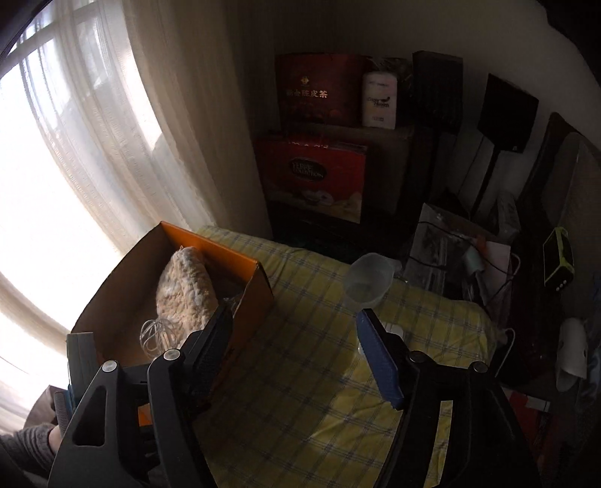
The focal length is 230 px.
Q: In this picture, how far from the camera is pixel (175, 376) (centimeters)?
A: 6.4 centimeters.
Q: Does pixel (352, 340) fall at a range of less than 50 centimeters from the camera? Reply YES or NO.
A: YES.
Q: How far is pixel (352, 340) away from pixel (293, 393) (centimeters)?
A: 10.7 centimeters.
